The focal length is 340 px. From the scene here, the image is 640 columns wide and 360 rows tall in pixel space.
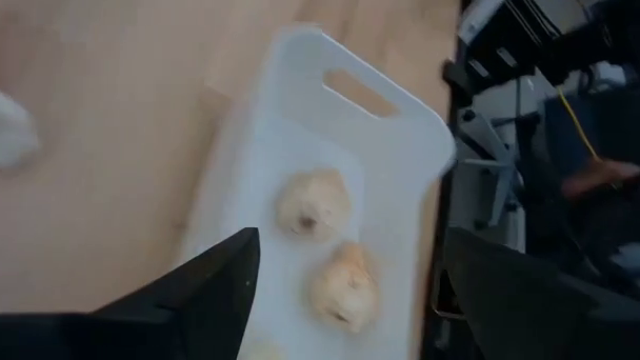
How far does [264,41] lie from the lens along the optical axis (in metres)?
0.249

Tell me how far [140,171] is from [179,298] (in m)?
0.146

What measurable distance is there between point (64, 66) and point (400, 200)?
20.9cm

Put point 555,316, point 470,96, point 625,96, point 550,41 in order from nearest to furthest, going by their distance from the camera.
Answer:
point 555,316, point 470,96, point 550,41, point 625,96

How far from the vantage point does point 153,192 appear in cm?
18.8

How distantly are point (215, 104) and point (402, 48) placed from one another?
21.7 centimetres

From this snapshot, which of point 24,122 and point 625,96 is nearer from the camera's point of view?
point 24,122

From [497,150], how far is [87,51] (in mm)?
2243

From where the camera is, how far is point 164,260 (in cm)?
18.5

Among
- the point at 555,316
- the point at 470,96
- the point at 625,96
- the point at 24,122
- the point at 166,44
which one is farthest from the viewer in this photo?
the point at 625,96

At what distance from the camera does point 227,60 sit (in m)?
0.229

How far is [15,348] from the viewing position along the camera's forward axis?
3.6cm

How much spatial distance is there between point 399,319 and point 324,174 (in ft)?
0.340

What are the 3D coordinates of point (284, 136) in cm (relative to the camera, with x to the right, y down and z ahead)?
(-2.5, -3.1, 24.1)

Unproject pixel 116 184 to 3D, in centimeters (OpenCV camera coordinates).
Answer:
(-10.6, 0.2, 17.8)

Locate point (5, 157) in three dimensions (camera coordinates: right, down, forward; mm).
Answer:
(-142, -10, 155)

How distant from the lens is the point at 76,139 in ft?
0.563

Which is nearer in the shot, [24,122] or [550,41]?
[24,122]

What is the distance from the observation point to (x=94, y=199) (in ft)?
0.563

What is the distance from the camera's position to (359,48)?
0.308 meters

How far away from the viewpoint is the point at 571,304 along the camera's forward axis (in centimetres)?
5.9

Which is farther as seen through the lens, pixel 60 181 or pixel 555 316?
pixel 60 181

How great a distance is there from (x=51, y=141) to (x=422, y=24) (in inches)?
14.09
